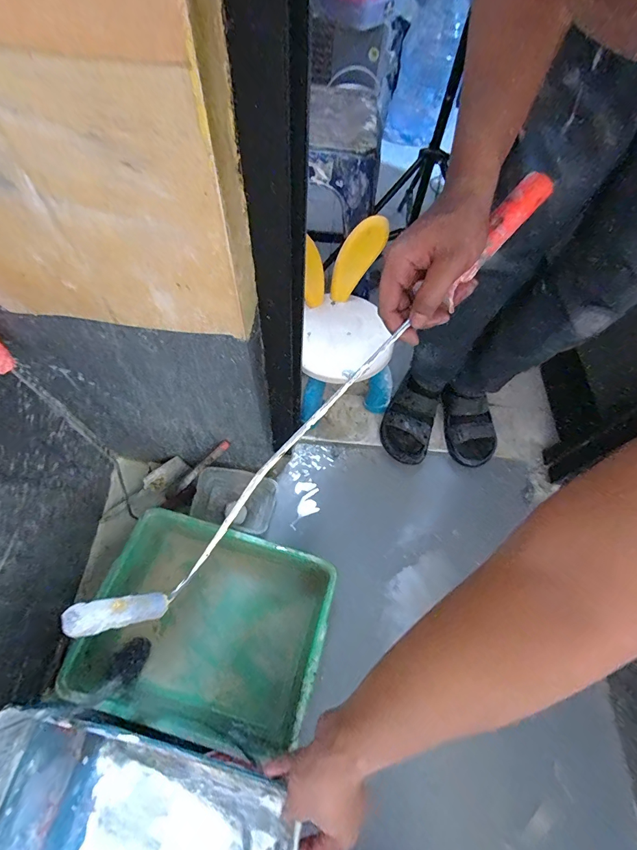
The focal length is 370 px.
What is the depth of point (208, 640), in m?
0.611
